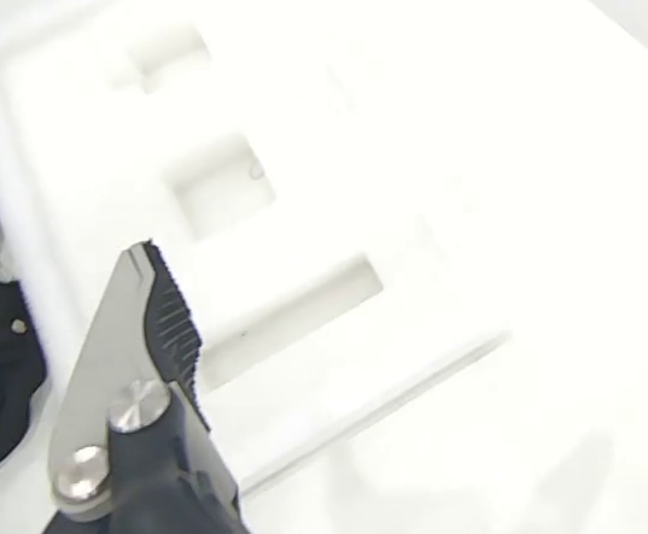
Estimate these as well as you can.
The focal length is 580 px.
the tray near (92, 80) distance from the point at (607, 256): 315 mm.
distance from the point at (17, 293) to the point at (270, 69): 181 mm.
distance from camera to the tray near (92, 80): 368 mm.
